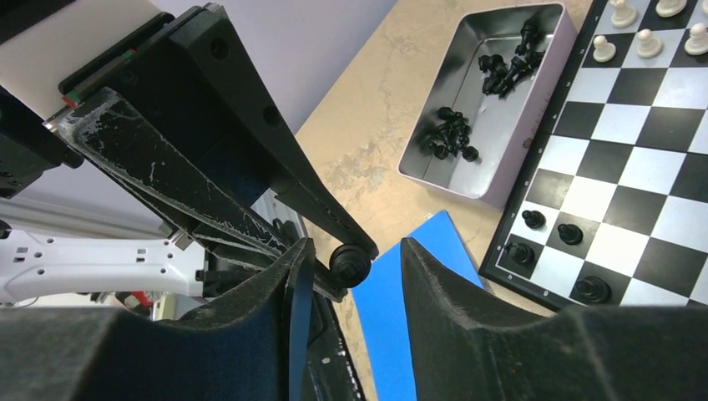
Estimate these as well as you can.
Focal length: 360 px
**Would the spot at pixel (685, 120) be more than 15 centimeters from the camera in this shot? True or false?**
True.

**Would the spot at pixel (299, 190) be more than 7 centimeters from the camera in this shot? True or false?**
True.

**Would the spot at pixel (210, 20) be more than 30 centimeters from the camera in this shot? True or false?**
False.

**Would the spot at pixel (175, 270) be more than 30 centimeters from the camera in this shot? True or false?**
True.

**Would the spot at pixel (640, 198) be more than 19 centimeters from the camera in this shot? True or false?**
True.

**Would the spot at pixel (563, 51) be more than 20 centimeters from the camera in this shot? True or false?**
True.

